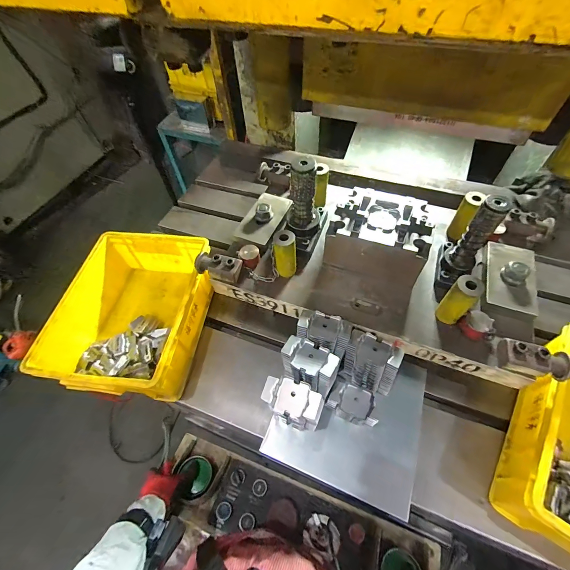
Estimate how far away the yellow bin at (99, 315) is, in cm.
65.1
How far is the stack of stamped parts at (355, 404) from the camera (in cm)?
55.0
